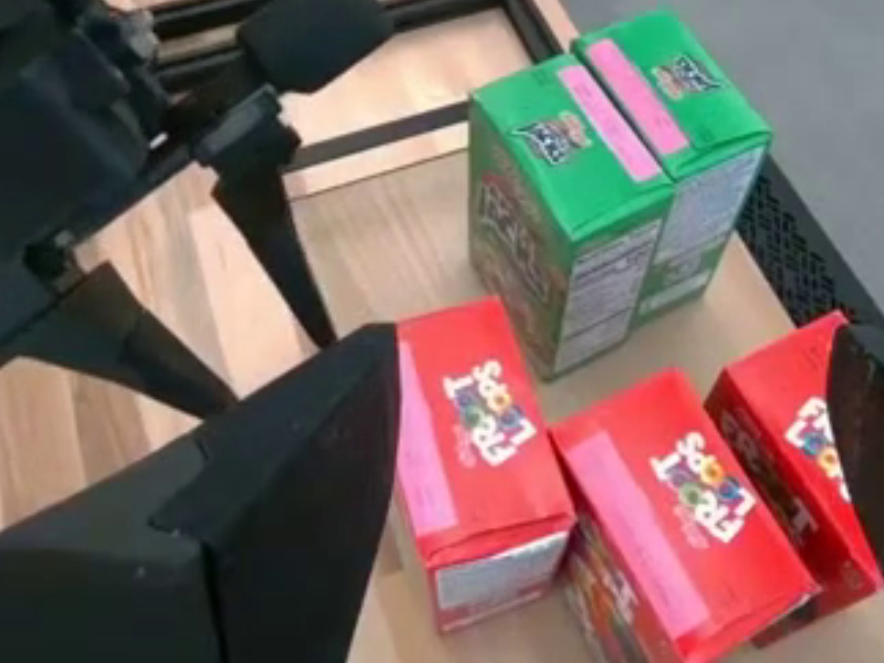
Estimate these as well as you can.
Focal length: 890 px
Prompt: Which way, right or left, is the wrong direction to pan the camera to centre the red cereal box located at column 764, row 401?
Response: Left.

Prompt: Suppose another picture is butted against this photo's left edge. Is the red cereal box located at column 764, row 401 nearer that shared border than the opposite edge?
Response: No.

